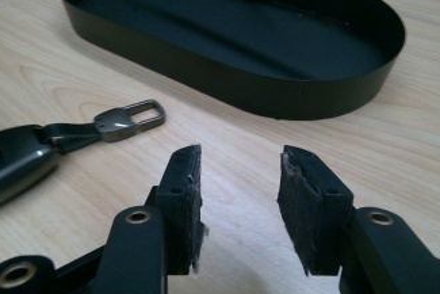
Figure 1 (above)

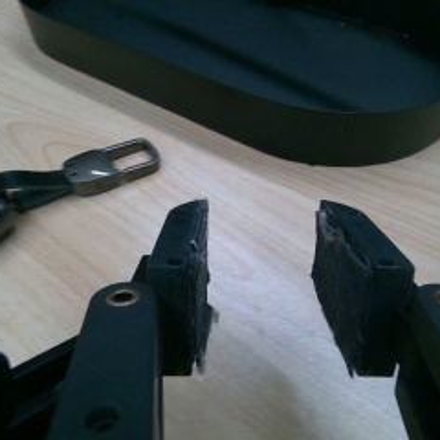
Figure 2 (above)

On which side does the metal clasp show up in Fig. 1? left
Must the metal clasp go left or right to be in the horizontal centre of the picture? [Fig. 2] right
